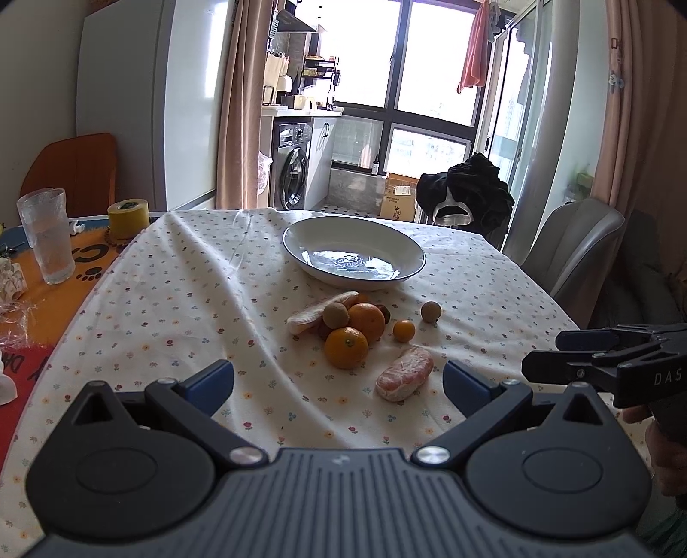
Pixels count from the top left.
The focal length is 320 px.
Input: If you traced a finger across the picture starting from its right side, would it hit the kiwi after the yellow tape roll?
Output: no
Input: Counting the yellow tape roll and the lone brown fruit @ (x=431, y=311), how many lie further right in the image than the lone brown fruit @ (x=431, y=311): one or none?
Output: none
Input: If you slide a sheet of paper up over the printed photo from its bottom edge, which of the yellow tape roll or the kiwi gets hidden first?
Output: the kiwi
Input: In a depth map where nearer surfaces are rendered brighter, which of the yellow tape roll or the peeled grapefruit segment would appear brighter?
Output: the peeled grapefruit segment
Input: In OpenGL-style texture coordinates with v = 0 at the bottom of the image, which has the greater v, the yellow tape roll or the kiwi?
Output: the yellow tape roll
